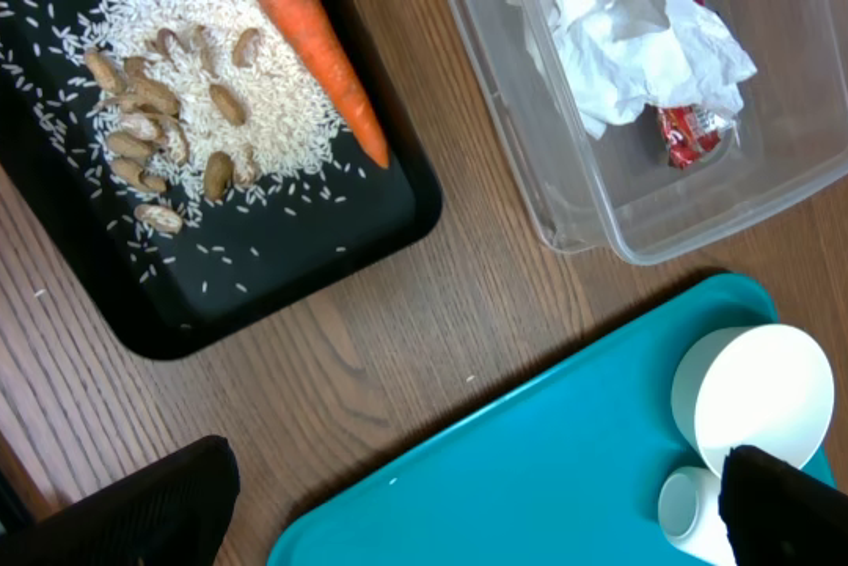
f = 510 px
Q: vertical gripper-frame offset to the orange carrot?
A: Roughly 0.06 m up.
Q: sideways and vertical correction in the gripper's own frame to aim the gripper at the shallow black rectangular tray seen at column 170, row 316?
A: Move 0.18 m left and 0.08 m down.
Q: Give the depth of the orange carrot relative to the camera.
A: Maybe 0.28 m.
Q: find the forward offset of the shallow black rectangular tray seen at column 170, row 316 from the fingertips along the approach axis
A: It's 0.19 m.
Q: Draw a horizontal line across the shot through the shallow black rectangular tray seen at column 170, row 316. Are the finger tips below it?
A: Yes.
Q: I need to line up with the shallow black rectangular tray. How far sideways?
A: 0.18 m left, roughly.
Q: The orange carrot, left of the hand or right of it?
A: It's left for the orange carrot.
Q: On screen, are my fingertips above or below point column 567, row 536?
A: In the photo, the fingertips are above point column 567, row 536.
